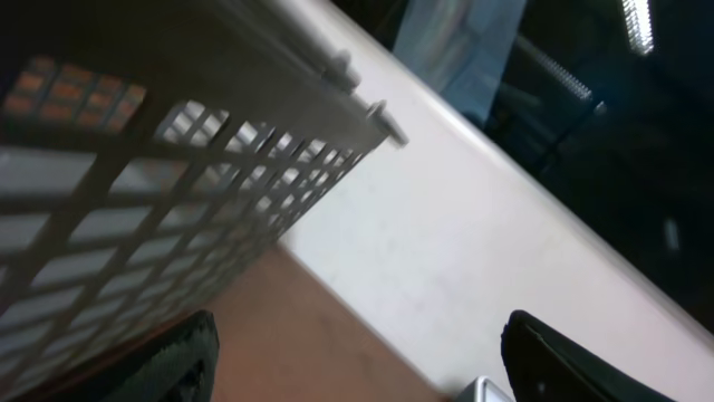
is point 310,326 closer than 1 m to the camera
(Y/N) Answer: Y
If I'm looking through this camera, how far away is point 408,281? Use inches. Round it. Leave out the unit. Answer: 25
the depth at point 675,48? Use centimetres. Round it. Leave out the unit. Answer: 58
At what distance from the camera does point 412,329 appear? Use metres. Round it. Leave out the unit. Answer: 0.64
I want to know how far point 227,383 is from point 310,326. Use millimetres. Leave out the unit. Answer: 183
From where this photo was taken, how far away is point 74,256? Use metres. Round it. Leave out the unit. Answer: 0.13
